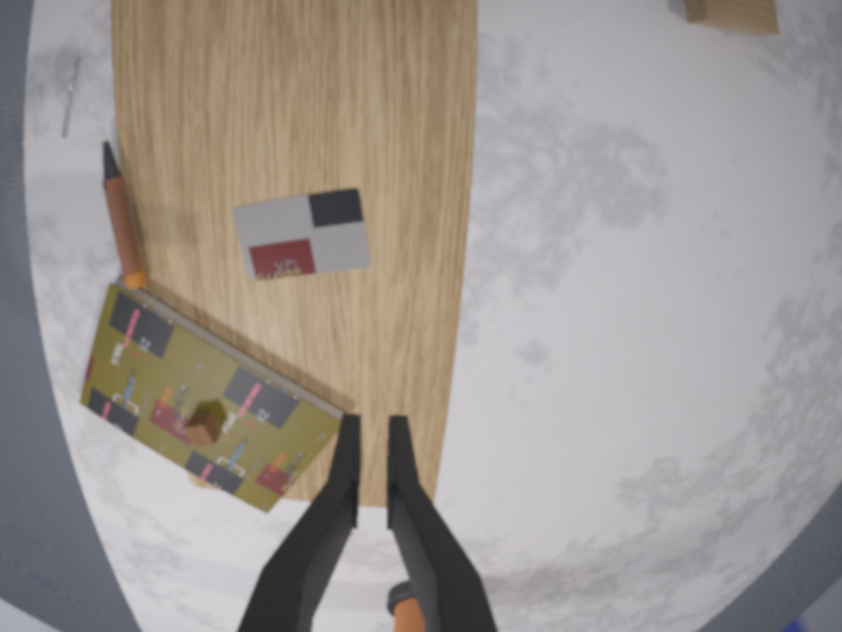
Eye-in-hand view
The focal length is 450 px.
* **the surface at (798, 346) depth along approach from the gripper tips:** 15.4 cm
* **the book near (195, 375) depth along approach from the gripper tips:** 16.8 cm
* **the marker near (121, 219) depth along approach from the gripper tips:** 17.5 cm
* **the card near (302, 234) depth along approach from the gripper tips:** 18.0 cm
